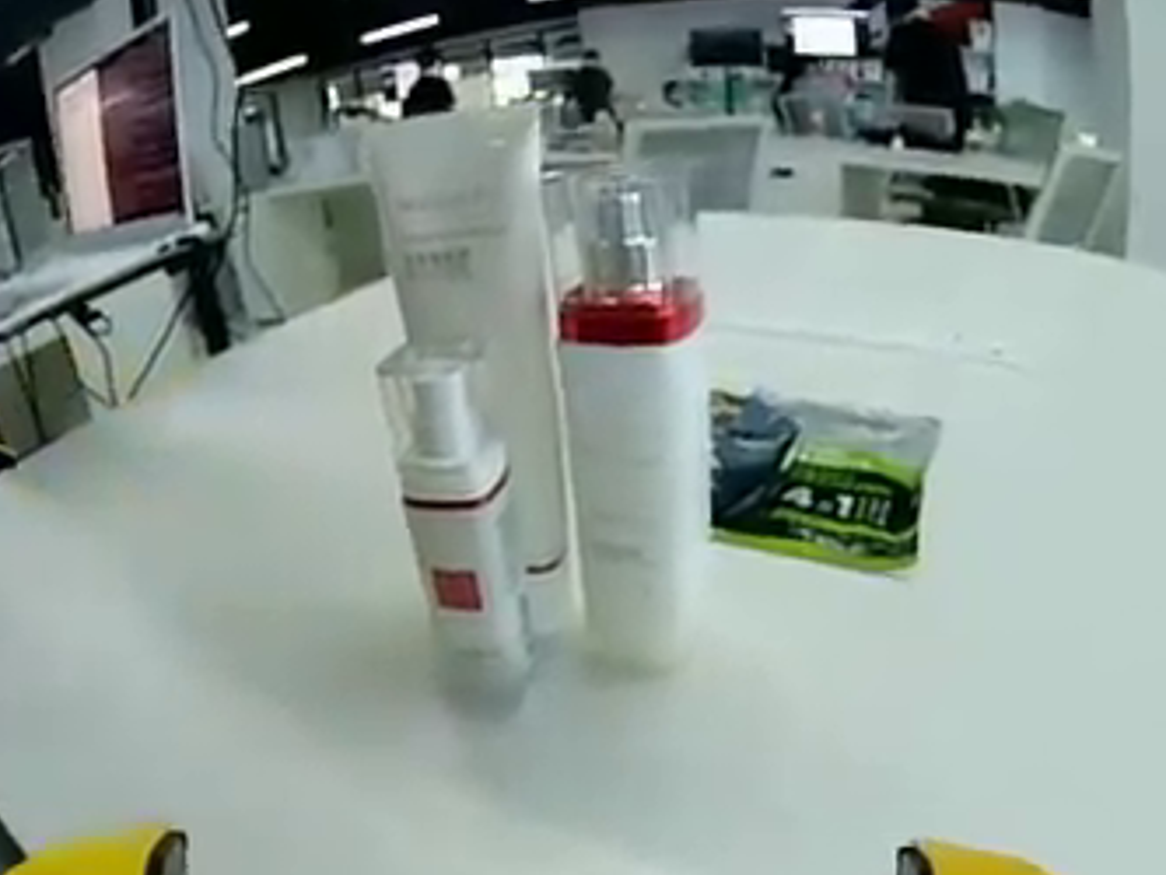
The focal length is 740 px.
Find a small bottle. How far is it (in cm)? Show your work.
Location: (453, 470)
Endpoints: (412, 534), (505, 517)
Size in pixels = √((505 - 412)² + (534 - 517)²) = 95 px
Physical size ≈ 2.8 cm
Depth = focal length · physical size / size in pixels = 740 · 2.8 / 95 = 21.8 cm
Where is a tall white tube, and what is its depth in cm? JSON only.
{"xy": [453, 176], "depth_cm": 20.4}
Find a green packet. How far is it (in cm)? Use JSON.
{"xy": [821, 481], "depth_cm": 34.1}
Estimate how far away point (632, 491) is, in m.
0.215
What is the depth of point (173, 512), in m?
0.417
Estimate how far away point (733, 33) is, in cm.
473.9
